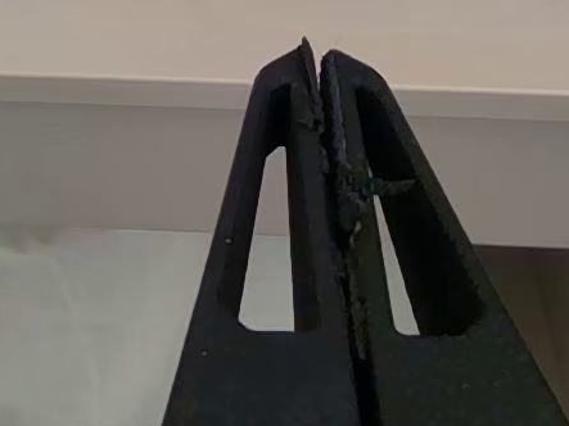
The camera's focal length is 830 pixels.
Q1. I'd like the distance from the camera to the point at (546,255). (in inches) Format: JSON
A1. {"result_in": 33.6}

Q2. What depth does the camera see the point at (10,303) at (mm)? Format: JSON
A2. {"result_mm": 602}

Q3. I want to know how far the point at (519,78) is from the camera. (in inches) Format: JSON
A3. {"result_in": 13.2}

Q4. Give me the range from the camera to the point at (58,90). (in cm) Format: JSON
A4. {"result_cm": 33.2}

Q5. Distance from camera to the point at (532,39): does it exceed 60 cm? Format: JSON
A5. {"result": false}

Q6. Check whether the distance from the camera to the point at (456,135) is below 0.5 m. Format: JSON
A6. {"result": true}

